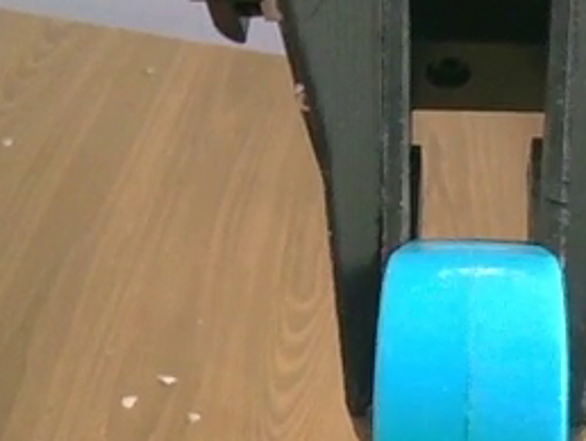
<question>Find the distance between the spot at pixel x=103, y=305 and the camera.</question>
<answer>Roughly 48.7 centimetres from the viewpoint.</answer>
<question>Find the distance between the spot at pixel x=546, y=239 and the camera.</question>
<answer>Roughly 10.4 centimetres from the viewpoint.</answer>
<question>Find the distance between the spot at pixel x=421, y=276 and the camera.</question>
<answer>Roughly 8.0 centimetres from the viewpoint.</answer>
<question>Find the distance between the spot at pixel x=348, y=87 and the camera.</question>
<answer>Roughly 10.9 centimetres from the viewpoint.</answer>
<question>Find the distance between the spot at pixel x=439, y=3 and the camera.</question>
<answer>Roughly 15.3 centimetres from the viewpoint.</answer>
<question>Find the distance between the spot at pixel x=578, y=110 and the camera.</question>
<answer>Roughly 10.3 centimetres from the viewpoint.</answer>
